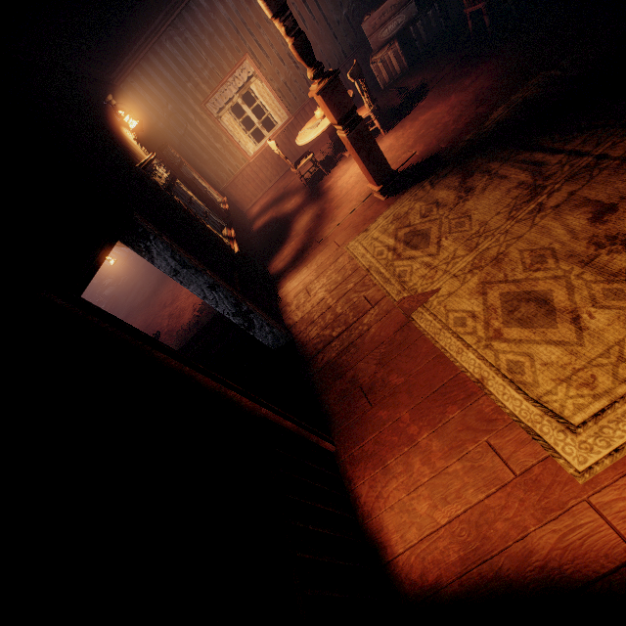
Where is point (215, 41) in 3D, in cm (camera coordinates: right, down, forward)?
(-216, -601, 693)

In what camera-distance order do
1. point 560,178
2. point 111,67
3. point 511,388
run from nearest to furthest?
1. point 511,388
2. point 560,178
3. point 111,67

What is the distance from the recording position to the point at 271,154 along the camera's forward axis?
838 cm

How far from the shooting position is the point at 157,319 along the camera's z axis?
1200 cm

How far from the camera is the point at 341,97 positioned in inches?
147

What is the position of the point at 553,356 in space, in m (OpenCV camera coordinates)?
(1.58, 0.29, 2.06)

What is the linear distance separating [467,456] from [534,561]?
0.58 metres

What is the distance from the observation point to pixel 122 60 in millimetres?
6562

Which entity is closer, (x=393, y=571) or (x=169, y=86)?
(x=393, y=571)

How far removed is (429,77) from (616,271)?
230 inches

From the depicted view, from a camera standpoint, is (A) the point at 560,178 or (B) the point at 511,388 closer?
(B) the point at 511,388

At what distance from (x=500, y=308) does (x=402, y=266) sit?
1.21 m

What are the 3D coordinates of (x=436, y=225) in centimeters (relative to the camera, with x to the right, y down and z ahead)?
(138, -98, 350)

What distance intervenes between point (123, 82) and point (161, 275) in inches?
405

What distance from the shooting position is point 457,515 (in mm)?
1926

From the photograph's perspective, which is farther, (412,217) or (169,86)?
(169,86)

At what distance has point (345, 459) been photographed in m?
2.61

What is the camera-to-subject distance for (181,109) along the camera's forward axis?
739cm

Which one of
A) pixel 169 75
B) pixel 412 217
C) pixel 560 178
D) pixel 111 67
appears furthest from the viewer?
pixel 169 75

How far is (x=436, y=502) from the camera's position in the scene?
203 centimetres

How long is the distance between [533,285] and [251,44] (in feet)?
26.8

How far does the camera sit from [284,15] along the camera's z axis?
128 inches

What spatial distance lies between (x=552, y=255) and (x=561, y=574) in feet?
6.78
